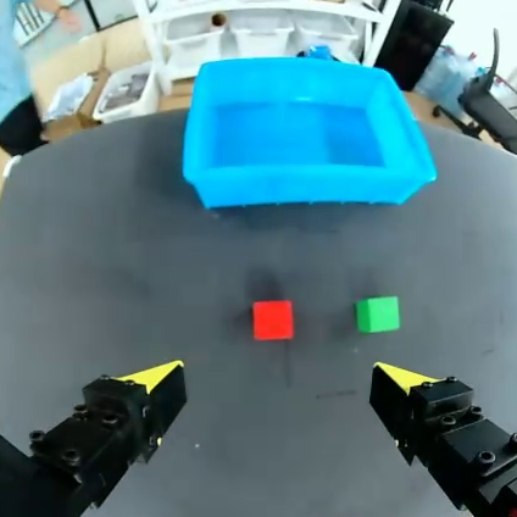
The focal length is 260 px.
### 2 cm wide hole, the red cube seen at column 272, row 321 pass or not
no

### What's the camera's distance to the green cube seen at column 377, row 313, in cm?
approximately 22 cm

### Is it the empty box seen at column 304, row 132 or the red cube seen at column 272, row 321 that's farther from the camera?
the empty box

